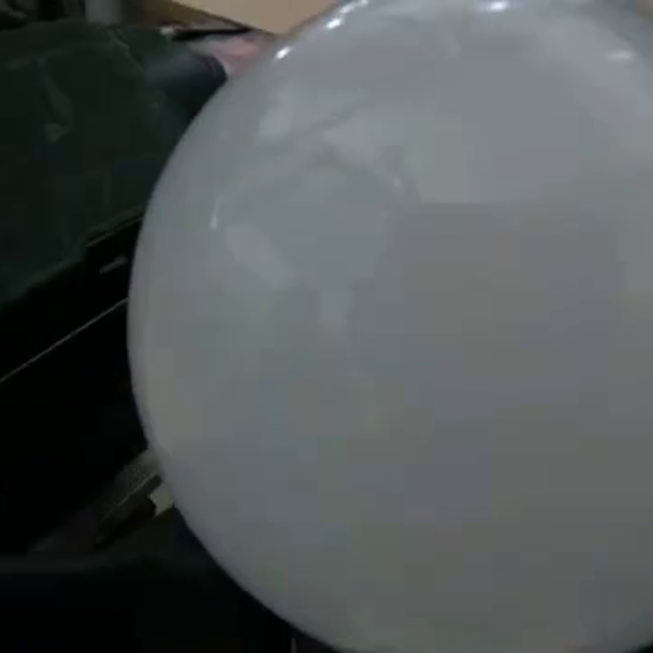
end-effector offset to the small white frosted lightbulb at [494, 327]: Right by 0.001 m; up by 0.039 m; back by 0.051 m.
